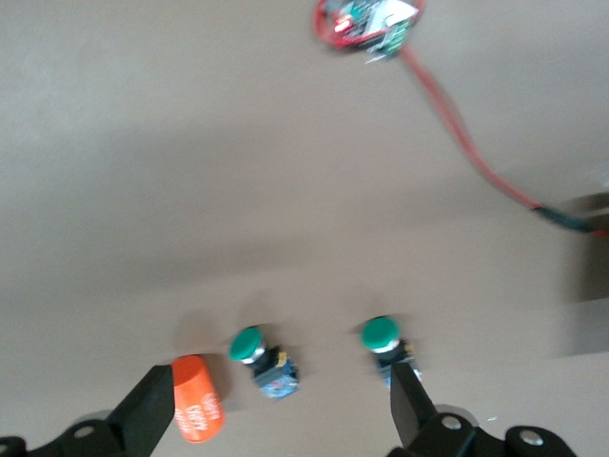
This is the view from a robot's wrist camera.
Give your best guess for how wide the green-capped button at (248, 340) is. In m, please. Return JSON.
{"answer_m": 0.038}
